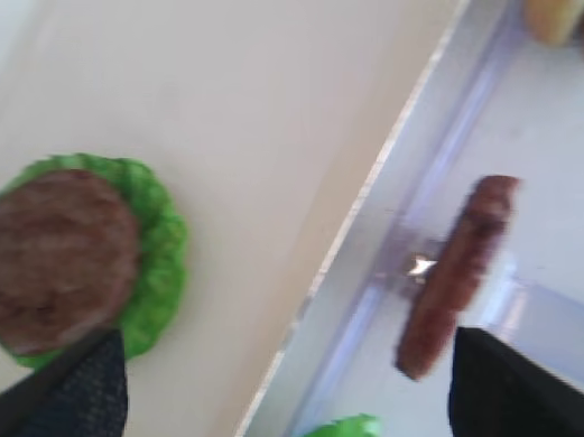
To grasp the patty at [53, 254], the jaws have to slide left.
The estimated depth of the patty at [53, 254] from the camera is 27 cm.
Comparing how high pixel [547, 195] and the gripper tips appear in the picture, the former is higher.
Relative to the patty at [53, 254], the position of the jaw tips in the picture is lower.
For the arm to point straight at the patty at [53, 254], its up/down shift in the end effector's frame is 3 cm down.
